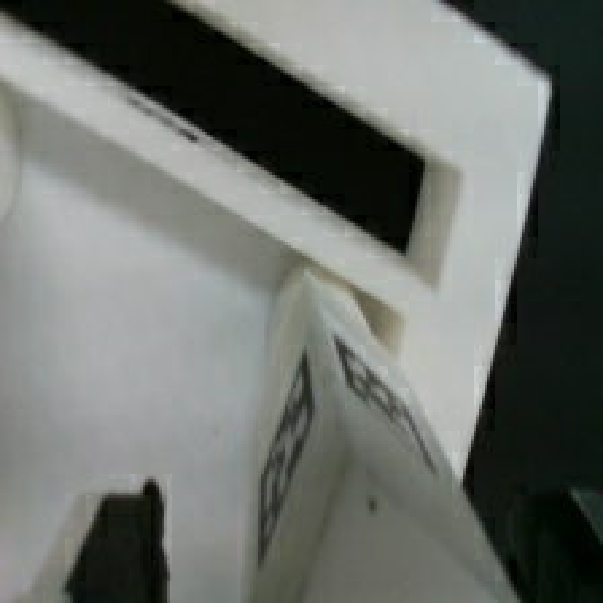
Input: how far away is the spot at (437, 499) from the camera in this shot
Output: ~6.4 cm
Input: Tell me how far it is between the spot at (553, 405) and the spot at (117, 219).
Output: ~16.1 cm
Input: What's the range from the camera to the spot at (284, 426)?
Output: ~8.7 cm
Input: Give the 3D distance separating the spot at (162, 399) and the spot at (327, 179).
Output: ~7.0 cm
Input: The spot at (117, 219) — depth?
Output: ~13.7 cm
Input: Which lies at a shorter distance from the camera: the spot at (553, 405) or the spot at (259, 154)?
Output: The spot at (259, 154)
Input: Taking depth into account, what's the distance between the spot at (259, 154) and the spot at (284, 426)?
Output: ~6.9 cm
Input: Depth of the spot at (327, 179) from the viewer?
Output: ~14.4 cm
